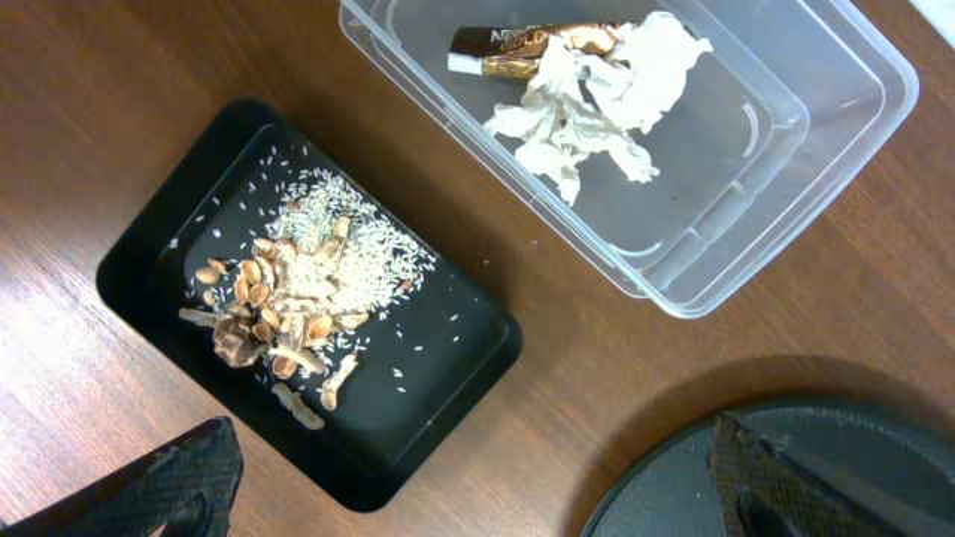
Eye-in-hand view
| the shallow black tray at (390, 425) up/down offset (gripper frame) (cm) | down 20.5 |
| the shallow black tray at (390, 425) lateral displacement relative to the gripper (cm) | left 7.1 |
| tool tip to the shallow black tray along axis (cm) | 21.8 |
